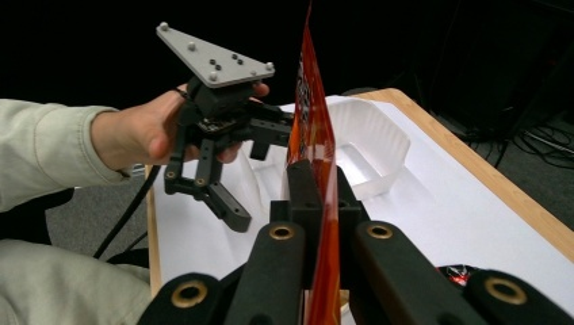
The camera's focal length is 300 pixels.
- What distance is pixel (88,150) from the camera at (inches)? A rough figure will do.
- 11 inches
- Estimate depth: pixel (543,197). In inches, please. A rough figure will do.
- 55 inches
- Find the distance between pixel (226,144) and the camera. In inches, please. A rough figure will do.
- 11 inches
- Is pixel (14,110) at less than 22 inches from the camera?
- Yes
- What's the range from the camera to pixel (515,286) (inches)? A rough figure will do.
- 2 inches
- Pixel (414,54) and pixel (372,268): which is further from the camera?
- Pixel (414,54)
